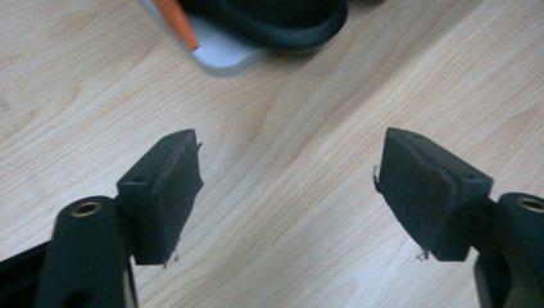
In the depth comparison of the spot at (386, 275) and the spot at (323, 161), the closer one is the spot at (386, 275).
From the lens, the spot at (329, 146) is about 7.7 inches away.
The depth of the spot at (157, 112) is 8.0 inches.
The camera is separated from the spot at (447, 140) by 7.9 inches.
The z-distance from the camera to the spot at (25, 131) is 7.7 inches.
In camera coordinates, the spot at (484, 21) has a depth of 9.8 inches.
